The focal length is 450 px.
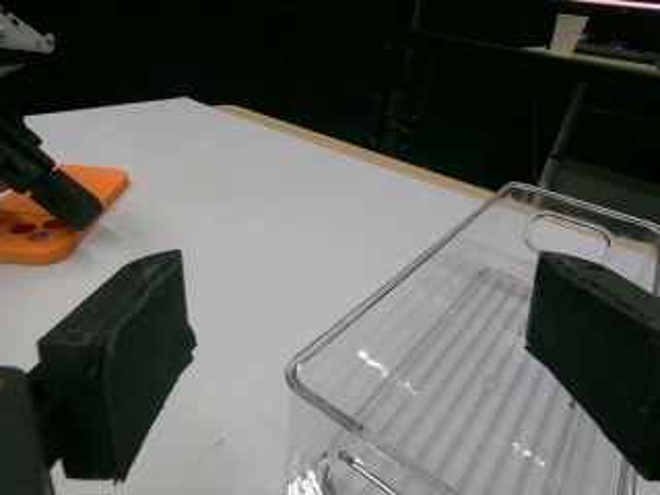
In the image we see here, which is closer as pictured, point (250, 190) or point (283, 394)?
point (283, 394)

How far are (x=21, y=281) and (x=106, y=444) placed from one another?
0.271 metres

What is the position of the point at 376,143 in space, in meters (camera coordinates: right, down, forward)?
(0.200, -0.451, 1.942)

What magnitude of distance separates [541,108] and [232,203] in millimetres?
1615

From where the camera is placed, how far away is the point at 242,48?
4.538ft

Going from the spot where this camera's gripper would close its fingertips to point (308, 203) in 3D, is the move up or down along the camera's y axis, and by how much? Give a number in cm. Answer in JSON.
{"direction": "up", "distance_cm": 4.9}

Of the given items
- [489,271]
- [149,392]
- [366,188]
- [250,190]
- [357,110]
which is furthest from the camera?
[357,110]

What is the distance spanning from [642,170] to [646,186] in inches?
7.59

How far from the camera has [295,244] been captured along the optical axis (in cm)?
36.1

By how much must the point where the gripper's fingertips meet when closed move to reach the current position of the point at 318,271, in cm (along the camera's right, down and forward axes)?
(-1.5, 1.1, 21.9)

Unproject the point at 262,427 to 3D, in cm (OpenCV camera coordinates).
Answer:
(-3.2, 8.6, 21.1)

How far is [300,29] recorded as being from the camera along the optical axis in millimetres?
1544

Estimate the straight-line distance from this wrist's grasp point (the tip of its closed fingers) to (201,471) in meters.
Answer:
0.132

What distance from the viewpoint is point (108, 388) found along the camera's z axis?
0.208 feet

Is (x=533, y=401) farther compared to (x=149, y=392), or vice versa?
(x=533, y=401)

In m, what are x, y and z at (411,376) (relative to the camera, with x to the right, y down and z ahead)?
(0.045, 0.072, 0.250)

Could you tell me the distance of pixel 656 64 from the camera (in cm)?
110.2

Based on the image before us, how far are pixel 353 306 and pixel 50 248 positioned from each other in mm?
207

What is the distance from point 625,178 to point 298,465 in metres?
1.679

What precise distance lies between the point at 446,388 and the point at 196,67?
1.233 metres

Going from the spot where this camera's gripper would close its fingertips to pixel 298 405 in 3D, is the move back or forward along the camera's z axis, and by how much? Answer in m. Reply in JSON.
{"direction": "forward", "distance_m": 0.029}

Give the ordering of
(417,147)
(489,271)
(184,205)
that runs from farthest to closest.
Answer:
(417,147)
(184,205)
(489,271)

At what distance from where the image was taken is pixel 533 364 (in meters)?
0.269

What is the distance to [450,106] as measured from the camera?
1.895 m

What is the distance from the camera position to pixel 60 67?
0.916 metres

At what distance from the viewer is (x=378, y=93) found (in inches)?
70.64

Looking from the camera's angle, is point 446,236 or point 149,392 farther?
point 446,236
